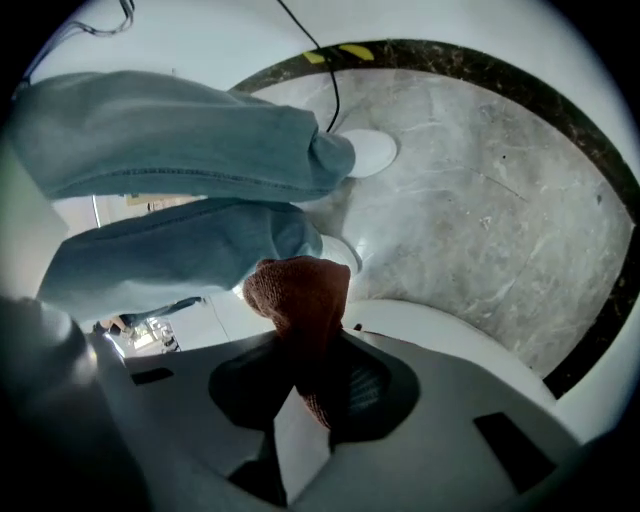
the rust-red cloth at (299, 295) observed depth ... 8.6 centimetres.
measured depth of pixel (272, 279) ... 8.8 centimetres.
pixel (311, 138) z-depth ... 22.2 centimetres.
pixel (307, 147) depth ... 22.5 centimetres.
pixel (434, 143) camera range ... 21.3 centimetres.
